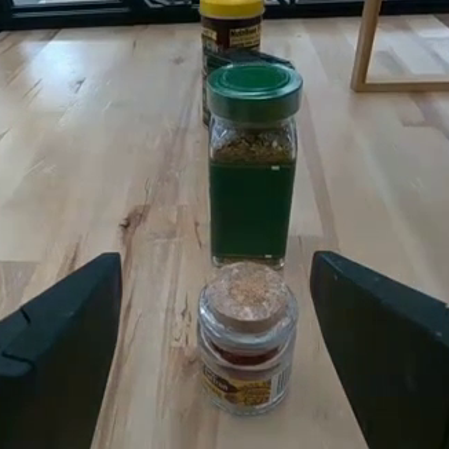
For the tiny jar, the width is 3.8 centimeters.
From the viewpoint of this photo, the tiny jar is 16.8 centimeters away.
